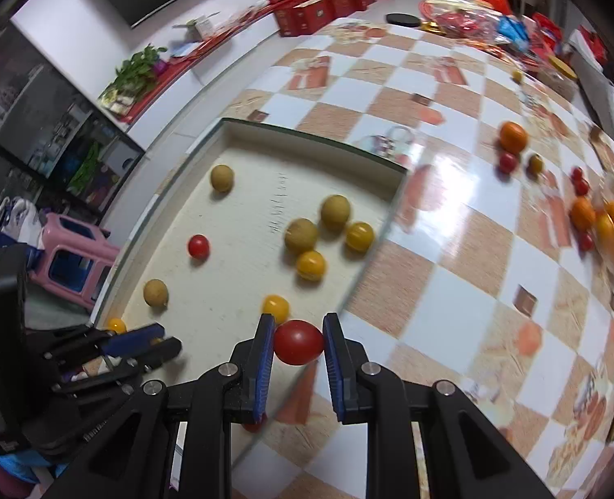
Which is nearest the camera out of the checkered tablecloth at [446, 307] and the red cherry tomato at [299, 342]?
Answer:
The red cherry tomato
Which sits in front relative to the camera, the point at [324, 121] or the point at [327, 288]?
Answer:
The point at [327, 288]
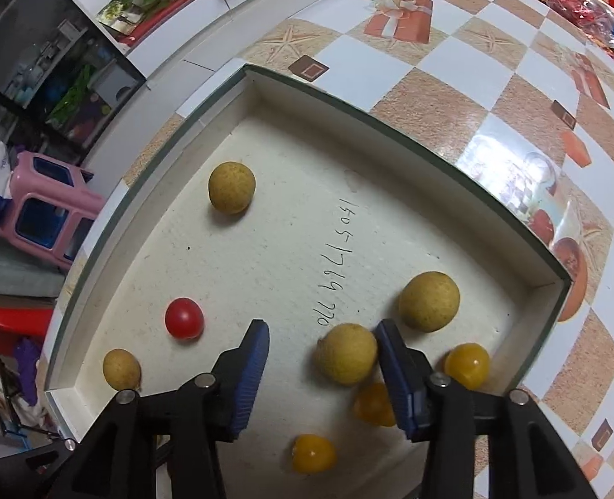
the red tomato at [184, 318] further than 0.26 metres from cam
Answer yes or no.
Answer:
No
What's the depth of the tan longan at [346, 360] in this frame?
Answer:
About 0.10 metres
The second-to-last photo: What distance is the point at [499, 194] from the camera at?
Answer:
About 0.18 metres
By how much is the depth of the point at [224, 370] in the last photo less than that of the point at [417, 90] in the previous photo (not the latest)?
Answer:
0.17 metres
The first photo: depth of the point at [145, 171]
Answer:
About 1.21 metres
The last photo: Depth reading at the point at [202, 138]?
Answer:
About 0.15 metres
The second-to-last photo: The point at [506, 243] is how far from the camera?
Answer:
About 0.17 metres
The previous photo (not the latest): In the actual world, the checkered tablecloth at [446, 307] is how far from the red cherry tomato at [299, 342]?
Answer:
About 0.12 metres
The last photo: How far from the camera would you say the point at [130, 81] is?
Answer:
About 0.94 metres
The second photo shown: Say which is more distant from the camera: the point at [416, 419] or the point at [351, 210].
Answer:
The point at [351, 210]
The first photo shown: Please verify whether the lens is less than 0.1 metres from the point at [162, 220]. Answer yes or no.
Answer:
No
